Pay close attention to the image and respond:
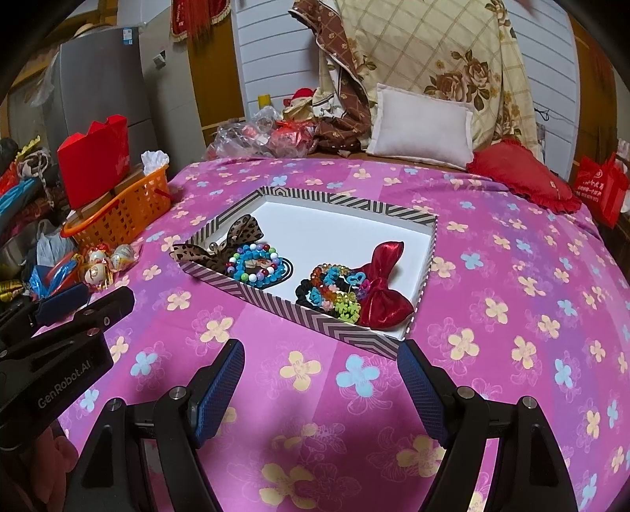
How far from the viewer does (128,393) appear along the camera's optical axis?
193mm

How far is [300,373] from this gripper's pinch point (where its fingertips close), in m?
0.099

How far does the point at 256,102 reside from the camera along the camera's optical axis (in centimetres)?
99.9

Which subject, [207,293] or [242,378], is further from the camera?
[207,293]

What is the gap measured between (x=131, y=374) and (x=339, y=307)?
0.261m

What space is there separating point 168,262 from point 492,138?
1.171 meters

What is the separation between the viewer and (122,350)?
237 millimetres

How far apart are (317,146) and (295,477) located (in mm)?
980

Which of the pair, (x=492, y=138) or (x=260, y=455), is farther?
(x=492, y=138)

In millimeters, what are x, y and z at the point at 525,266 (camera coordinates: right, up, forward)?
(333, 22, 282)

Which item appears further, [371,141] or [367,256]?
[371,141]

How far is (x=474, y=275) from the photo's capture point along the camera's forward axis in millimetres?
281

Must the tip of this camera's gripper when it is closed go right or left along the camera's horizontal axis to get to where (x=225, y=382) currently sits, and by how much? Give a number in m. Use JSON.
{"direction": "left", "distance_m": 0.039}

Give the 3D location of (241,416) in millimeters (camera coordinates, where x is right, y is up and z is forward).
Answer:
(-66, -121, 184)

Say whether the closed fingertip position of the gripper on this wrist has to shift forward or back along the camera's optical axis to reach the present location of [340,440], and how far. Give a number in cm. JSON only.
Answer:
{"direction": "forward", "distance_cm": 3.5}

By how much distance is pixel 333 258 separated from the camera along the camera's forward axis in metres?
0.326

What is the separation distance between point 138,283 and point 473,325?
493 millimetres

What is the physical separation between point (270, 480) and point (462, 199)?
573mm

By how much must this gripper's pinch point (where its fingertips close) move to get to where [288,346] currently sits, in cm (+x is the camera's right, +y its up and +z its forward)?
(-3.0, -3.0, 10.7)

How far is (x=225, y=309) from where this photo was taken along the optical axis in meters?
0.278

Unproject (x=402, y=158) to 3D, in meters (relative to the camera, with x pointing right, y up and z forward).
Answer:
(0.310, 0.440, 0.763)

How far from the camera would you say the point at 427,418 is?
0.076 meters

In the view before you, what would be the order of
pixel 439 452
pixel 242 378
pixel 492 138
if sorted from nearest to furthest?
pixel 439 452 → pixel 242 378 → pixel 492 138

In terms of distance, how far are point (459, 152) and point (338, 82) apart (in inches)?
21.01

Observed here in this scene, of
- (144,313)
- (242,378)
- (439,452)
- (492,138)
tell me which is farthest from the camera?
(492,138)

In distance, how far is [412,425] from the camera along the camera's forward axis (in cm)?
16.5

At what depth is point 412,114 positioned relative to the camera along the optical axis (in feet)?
2.394
